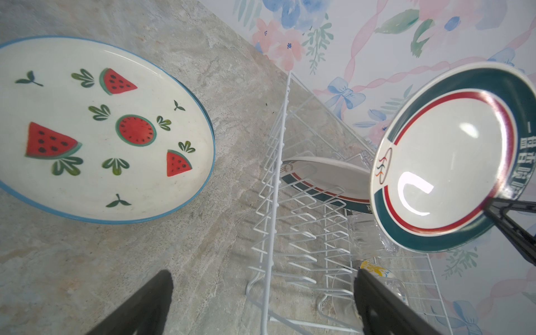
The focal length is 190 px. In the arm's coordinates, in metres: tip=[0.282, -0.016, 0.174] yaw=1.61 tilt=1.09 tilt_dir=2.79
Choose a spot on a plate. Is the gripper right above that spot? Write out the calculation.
Plate: at (107, 134)
Where the gripper would land: (174, 281)
Error right in the image ≈ -0.102 m
Error up in the image ≈ 0.129 m
Image right, in the arm's axes = (cos(yaw), sin(yaw)) = (cos(1.61), sin(1.61)) = (-0.039, 0.999)
Image up, in the arm's axes = (-sin(yaw), cos(yaw)) = (-0.999, -0.039)
Move = error right × image right + error up × image up = -0.102 × (-0.039, 0.999) + 0.129 × (-0.999, -0.039) = (-0.125, -0.107) m
Target = tip + move = (0.282, -0.016) + (-0.125, -0.107) = (0.157, -0.123) m
Distance to move = √((-0.125)² + (-0.107)²) = 0.165 m
Lined up (within 0.02 m)? 0.165 ≥ 0.02, so no
